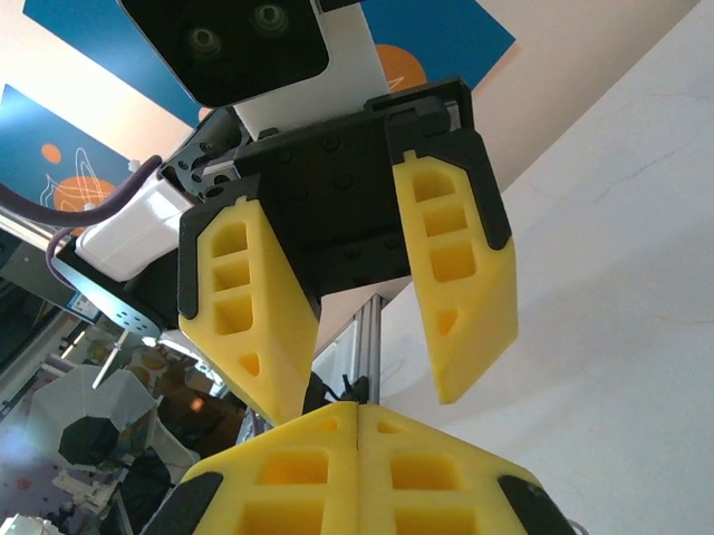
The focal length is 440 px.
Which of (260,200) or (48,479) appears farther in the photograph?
(48,479)

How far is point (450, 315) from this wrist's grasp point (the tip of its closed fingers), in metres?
0.031

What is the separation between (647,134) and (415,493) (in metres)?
0.564

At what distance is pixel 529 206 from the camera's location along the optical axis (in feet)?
1.995

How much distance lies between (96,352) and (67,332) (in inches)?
12.29

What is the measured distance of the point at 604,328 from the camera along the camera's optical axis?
15.57 inches

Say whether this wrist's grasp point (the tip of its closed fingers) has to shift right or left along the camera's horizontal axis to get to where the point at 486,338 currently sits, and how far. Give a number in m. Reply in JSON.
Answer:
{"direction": "right", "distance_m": 0.030}

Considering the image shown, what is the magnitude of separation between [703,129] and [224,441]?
3255 millimetres

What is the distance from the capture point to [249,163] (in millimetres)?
144

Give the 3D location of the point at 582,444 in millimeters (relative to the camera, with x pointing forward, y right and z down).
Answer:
(353, 185, 143)

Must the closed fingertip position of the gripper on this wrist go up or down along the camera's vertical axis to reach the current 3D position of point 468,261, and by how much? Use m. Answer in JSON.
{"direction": "up", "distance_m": 0.035}

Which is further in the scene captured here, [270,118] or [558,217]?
[558,217]

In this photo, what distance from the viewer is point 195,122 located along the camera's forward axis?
733 millimetres

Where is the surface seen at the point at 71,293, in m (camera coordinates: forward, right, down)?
(0.960, -0.625, 0.058)

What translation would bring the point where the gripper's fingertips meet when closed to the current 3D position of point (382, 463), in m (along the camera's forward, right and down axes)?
(-0.027, 0.003, -0.003)

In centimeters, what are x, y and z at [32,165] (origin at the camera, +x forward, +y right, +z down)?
(80.0, -59.3, -18.8)

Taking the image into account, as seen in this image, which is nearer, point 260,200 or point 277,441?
point 277,441

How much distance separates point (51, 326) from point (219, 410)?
5.887 feet

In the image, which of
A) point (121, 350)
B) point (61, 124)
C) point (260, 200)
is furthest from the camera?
point (121, 350)

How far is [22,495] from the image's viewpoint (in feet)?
8.567

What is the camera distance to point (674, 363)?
32.6 cm

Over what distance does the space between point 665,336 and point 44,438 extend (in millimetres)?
2763

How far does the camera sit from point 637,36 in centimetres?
62.0

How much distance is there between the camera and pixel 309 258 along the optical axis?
0.169 meters

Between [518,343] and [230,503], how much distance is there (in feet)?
1.534

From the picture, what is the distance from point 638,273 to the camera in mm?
396

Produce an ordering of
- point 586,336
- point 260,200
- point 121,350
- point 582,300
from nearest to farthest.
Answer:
point 260,200 → point 586,336 → point 582,300 → point 121,350
